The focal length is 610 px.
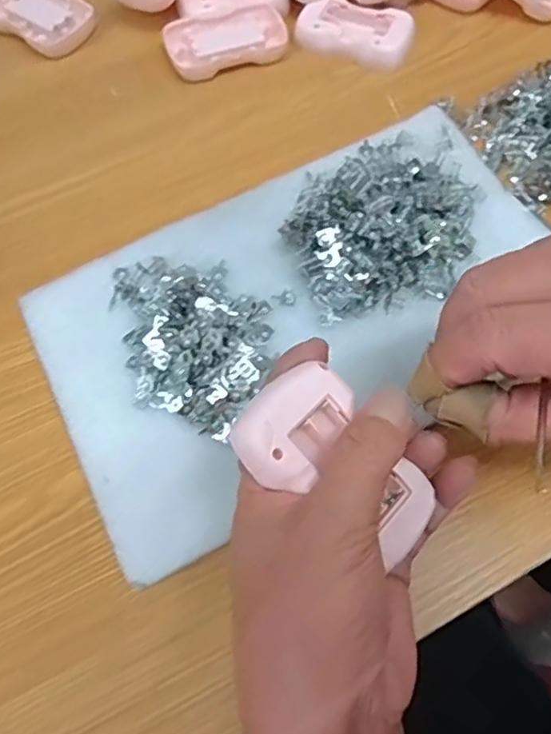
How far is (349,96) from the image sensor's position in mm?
443

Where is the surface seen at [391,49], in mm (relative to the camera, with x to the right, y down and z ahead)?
(87, -237, 447)

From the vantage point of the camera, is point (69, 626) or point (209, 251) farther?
point (209, 251)

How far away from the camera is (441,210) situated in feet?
1.21

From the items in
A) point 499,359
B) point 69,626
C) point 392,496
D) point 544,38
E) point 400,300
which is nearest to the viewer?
point 499,359

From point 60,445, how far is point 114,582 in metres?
0.08

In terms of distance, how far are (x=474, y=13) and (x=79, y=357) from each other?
1.346 ft

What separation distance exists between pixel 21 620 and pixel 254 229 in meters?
0.25

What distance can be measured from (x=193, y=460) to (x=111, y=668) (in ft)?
0.33

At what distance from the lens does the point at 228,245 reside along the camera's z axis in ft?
1.25

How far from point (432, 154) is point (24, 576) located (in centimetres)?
34.7

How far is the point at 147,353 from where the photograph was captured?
0.34 metres

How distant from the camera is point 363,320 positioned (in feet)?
1.14

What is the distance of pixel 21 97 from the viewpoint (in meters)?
0.45

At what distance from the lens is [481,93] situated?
17.62 inches

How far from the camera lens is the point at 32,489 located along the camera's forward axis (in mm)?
330

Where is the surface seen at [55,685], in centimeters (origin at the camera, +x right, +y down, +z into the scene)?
(-10.2, 14.7, 29.3)

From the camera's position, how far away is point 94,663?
0.962ft

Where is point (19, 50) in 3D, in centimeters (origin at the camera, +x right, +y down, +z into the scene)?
(-20.1, -24.8, 47.4)

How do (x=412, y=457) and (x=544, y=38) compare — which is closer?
(x=412, y=457)

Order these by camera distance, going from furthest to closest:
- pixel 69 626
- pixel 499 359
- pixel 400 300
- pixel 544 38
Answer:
pixel 544 38
pixel 400 300
pixel 69 626
pixel 499 359

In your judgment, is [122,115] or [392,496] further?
[122,115]

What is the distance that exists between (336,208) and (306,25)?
0.19m
